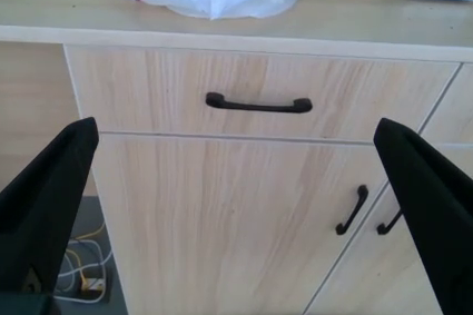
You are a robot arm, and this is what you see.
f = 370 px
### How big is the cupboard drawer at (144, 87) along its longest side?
Roughly 17.5 in

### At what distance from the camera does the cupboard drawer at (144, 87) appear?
Roughly 17.5 in

